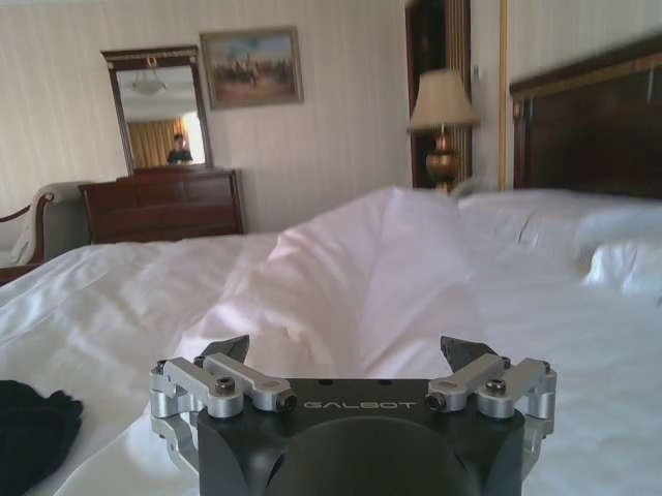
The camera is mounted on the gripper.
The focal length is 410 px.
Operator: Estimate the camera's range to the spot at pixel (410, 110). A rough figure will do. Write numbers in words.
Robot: Twelve feet
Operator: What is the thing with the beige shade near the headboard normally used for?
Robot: Lighting the room
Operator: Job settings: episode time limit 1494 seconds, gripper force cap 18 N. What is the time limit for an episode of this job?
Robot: The episode time limit is 1494 seconds.
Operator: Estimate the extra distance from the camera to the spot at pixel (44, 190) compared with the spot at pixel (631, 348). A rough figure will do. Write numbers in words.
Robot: Seven feet
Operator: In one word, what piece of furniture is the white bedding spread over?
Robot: Bed
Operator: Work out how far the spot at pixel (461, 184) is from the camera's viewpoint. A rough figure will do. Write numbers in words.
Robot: Seven feet
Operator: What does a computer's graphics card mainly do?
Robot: Renders images for the display
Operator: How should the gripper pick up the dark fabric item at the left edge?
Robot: Pinch a fold gently and lift slowly
